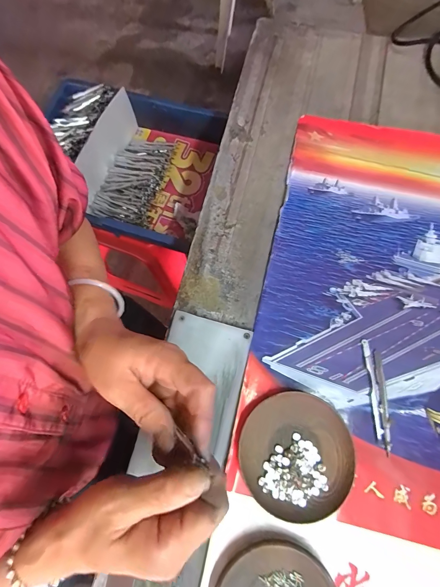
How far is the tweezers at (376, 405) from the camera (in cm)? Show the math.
Edges: (368, 341), (385, 453)
Physical span across the view ≈ 12.6 cm
Span in the image = √((385 - 368)² + (453 - 341)²) = 113 px
Focal length ≈ 290 px
Distance = focal length × physical span / span in the image = 290 × 12.6 / 113 = 32.3 cm
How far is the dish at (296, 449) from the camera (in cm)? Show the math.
Edges: (296, 391), (296, 523)
Physical span across the view ≈ 13.8 cm
Span in the image = 523 - 391 = 132 px
Distance = focal length × physical span / span in the image = 290 × 13.8 / 132 = 30.3 cm
